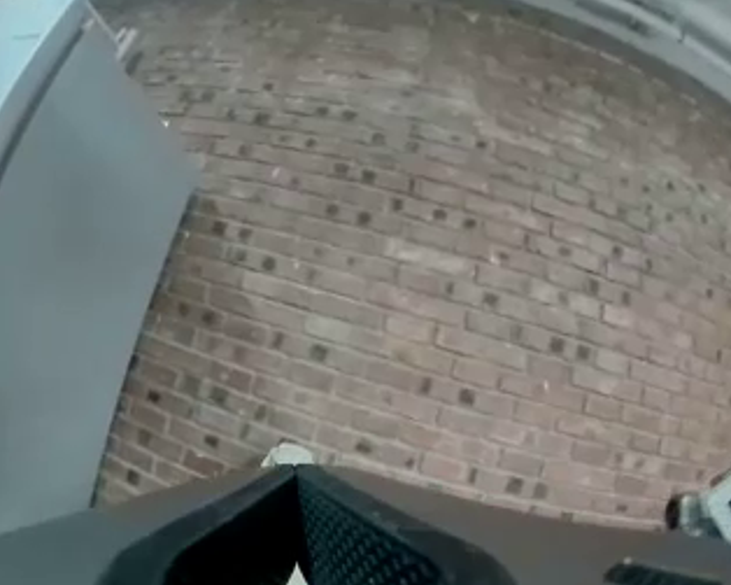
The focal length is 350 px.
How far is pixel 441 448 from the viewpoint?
771 mm

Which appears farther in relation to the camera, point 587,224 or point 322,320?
point 587,224

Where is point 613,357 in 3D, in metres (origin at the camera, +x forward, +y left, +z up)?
(0.838, -0.640, -0.160)

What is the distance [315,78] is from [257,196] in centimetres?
42.0

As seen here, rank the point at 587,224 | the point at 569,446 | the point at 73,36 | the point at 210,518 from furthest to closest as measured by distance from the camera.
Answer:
the point at 587,224, the point at 569,446, the point at 73,36, the point at 210,518

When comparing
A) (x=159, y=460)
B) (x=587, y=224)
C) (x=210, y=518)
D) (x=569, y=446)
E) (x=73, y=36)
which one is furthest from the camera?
(x=587, y=224)

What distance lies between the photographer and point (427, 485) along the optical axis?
0.752 meters

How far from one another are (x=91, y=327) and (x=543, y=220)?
1069 millimetres

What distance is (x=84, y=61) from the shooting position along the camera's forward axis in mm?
349

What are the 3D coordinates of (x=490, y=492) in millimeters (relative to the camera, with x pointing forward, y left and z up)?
(758, -305, -459)

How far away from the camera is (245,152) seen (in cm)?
88.0

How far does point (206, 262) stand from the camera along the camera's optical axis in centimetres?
81.6

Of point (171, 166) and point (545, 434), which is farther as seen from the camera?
point (545, 434)

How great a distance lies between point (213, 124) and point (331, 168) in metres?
0.384

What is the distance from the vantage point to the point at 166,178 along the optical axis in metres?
0.652

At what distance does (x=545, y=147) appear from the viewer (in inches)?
36.91

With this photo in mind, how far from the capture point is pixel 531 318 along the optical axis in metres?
0.842

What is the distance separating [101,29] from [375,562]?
65.5 centimetres

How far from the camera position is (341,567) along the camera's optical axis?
74 mm

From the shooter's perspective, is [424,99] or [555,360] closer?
[555,360]

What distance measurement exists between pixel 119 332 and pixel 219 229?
35.9cm

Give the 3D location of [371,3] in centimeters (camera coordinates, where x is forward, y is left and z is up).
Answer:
(102.2, -6.3, 98.2)

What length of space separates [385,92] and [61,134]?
2.736 feet
